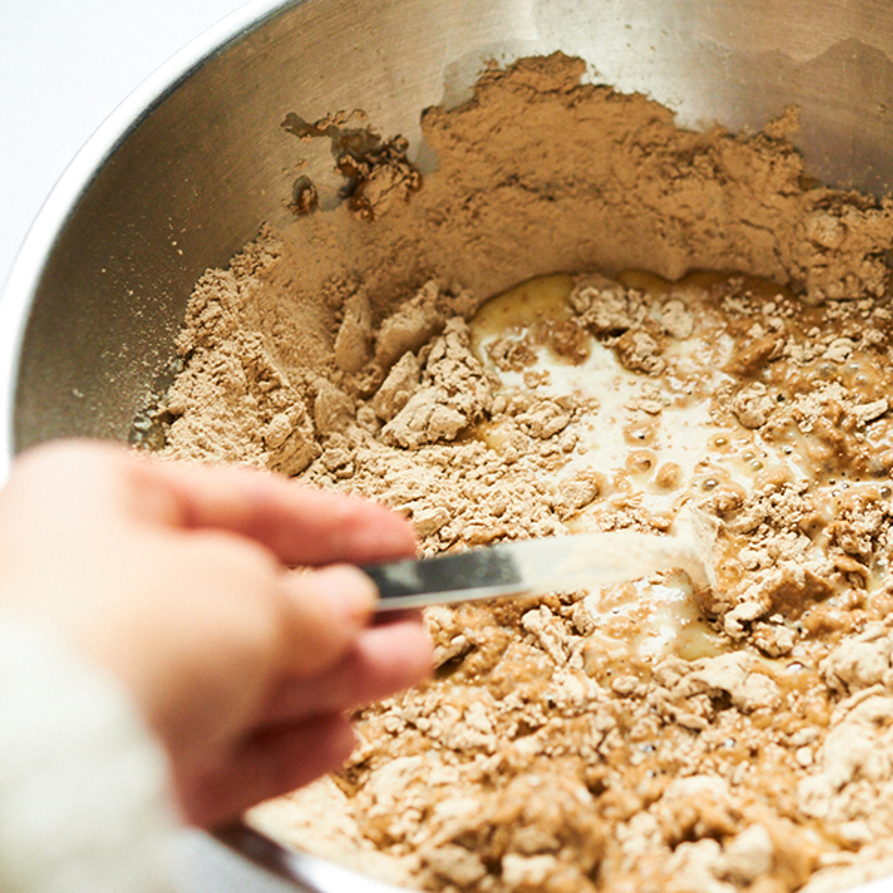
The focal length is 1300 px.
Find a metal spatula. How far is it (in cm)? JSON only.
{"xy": [533, 566], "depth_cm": 38.6}
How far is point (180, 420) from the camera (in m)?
0.460
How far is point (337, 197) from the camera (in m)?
0.522
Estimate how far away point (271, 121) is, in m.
0.495
